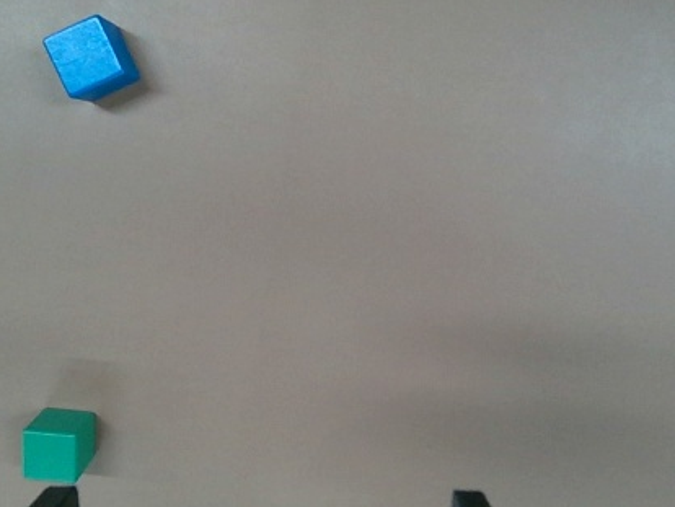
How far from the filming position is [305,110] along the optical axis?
55.3 cm

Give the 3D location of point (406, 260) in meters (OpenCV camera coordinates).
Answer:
(0.063, 0.006, 0.580)

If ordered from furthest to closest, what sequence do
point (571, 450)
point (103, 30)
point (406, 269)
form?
point (571, 450)
point (406, 269)
point (103, 30)

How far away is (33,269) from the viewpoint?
1.863ft

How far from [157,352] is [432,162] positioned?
0.31 metres

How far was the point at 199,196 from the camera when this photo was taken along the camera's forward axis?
562 millimetres

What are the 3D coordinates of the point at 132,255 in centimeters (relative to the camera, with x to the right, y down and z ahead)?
(-18.7, 0.2, 56.9)

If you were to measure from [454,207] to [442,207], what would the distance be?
0.01 m

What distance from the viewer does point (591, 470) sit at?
62.6cm

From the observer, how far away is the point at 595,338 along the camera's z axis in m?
0.60

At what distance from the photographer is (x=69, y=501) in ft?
0.46

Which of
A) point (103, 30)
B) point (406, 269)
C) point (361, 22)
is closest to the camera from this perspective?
point (103, 30)

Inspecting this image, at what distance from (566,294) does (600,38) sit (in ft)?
0.74

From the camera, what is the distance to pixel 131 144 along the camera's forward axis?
1.809 ft

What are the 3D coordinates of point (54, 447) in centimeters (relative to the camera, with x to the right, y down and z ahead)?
(-25.6, 17.5, 55.2)

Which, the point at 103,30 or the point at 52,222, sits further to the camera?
the point at 52,222

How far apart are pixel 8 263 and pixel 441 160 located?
1.322ft

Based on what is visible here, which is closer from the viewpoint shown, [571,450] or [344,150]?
[344,150]

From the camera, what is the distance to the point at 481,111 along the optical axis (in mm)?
559

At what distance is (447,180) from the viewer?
56.9 centimetres

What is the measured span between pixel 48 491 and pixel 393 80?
474 millimetres

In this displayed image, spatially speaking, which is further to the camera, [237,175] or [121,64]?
[237,175]

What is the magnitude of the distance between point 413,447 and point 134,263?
1.049ft
